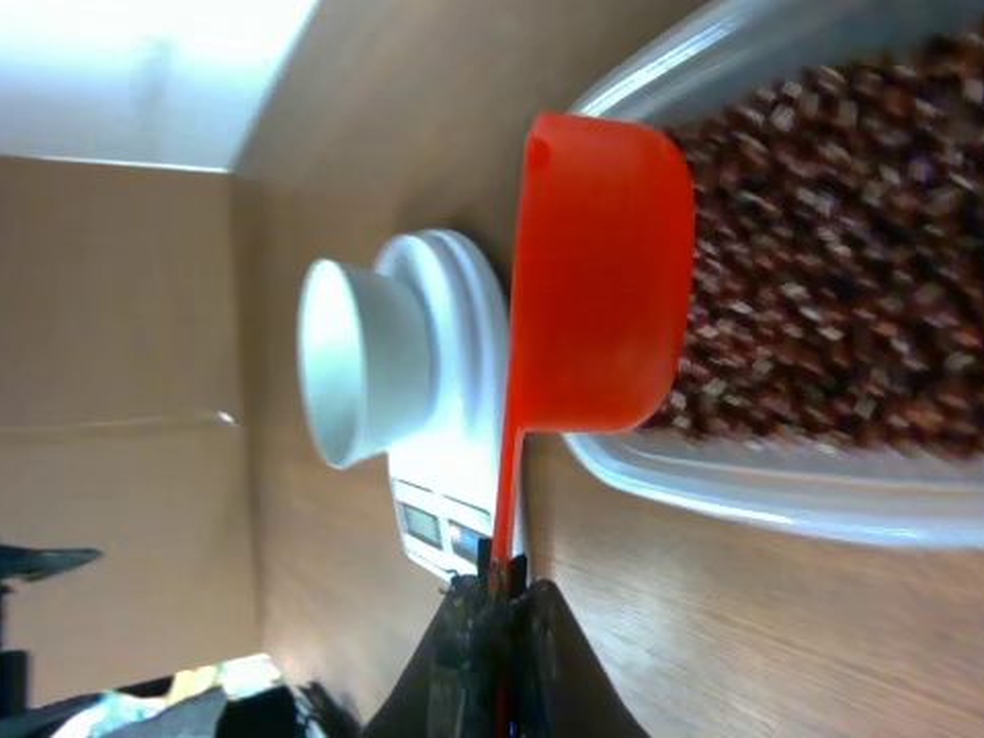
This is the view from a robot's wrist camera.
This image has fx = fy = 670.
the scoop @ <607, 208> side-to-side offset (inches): 0.5 right
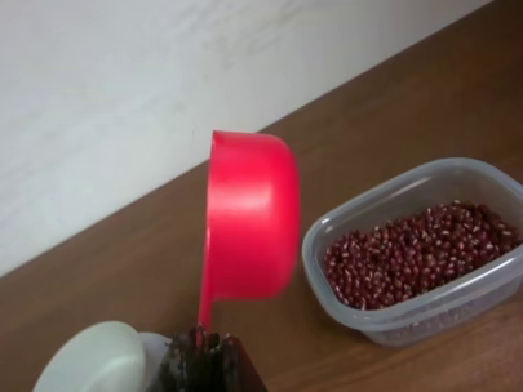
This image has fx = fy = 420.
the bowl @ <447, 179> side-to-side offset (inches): 7.5 right
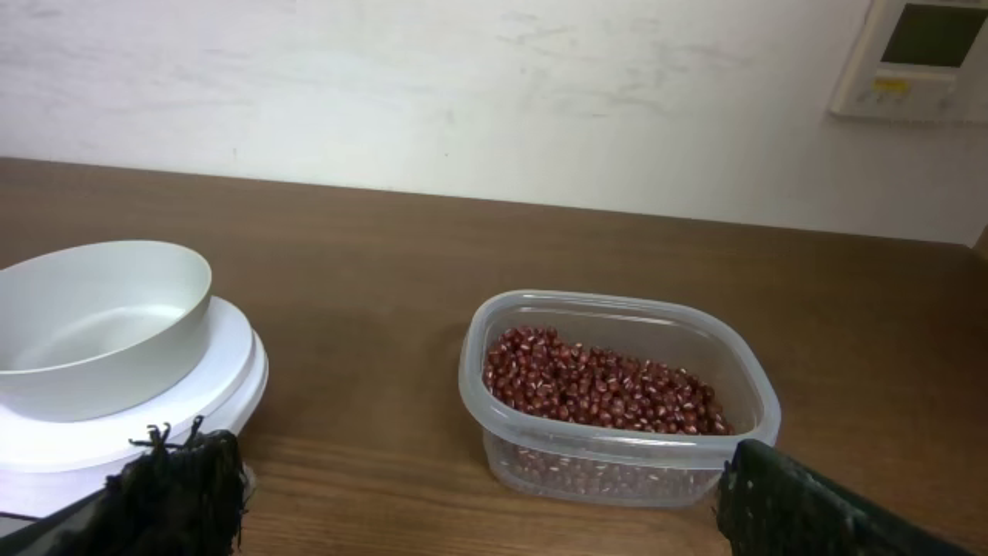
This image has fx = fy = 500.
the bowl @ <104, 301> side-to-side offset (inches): 9.6 left
